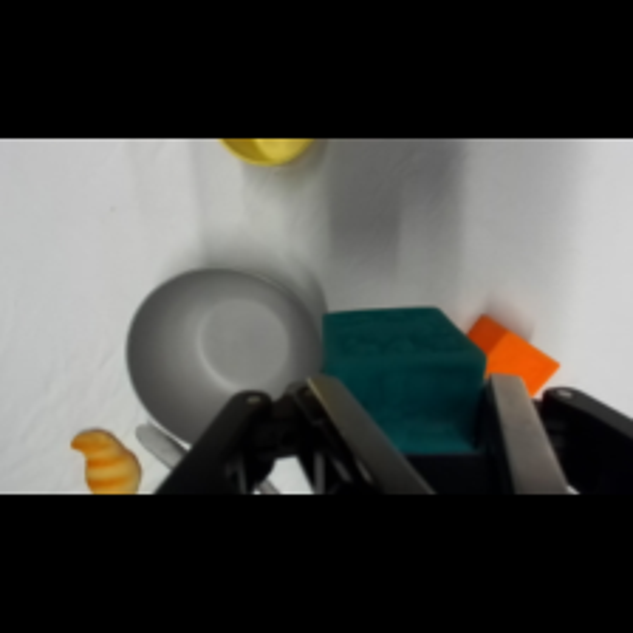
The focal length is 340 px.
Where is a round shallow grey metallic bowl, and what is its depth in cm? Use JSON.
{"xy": [202, 340], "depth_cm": 34.9}
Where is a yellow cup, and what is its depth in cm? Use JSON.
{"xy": [267, 154], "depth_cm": 30.2}
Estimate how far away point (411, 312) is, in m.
0.155
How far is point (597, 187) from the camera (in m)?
0.297
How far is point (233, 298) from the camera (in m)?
0.335
